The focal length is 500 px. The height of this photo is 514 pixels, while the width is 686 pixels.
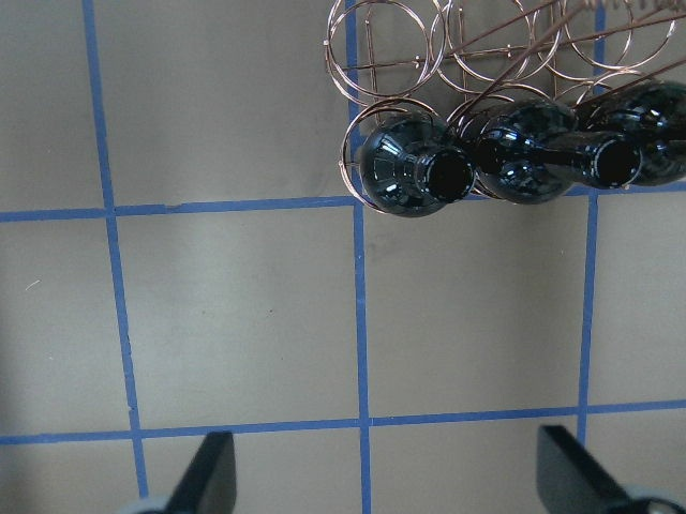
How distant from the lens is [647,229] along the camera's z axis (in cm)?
50.8

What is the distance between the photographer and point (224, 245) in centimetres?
49.7

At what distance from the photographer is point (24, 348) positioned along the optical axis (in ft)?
1.672

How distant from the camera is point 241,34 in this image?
18.23 inches

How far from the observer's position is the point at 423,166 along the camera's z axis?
241mm

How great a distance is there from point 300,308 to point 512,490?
317mm

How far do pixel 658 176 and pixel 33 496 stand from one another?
2.207 ft

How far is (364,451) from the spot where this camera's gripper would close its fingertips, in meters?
0.413

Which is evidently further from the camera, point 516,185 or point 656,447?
point 656,447

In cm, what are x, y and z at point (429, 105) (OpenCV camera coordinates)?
(7.7, -14.3, 47.8)

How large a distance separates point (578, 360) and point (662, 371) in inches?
3.80

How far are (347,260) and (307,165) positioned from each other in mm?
104

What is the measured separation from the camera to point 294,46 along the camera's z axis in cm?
46.6

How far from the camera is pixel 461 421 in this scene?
538 mm

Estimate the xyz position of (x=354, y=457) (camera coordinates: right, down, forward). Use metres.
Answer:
(0.005, 0.224, 0.542)

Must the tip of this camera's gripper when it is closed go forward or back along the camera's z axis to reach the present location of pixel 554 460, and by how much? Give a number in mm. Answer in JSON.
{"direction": "back", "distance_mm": 27}

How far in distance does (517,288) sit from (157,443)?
1.370 ft

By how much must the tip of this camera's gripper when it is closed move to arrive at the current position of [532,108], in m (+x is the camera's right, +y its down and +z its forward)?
(0.111, -0.157, 0.170)

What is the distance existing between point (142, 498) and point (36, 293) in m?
0.249

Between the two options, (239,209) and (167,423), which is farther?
(167,423)

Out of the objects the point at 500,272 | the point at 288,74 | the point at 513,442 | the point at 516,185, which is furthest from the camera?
the point at 513,442

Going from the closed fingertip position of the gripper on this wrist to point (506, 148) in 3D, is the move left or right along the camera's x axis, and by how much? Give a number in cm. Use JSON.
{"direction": "right", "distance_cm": 9.2}

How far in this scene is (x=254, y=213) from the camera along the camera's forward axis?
493 millimetres

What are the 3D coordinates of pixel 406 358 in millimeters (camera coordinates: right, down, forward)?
(61, 111, 524)

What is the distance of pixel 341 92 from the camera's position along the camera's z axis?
0.475 m

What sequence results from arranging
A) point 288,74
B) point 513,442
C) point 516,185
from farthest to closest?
point 513,442 → point 288,74 → point 516,185

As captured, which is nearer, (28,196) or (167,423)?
(28,196)
